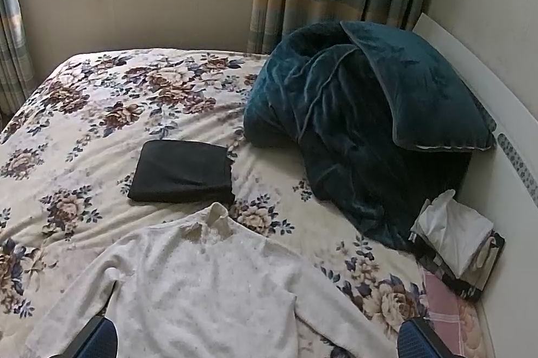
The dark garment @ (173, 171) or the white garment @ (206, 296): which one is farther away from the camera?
The dark garment

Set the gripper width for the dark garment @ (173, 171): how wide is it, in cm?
29.9 centimeters

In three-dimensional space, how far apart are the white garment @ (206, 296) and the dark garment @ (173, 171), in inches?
16.2 inches

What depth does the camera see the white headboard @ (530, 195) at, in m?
0.745 meters

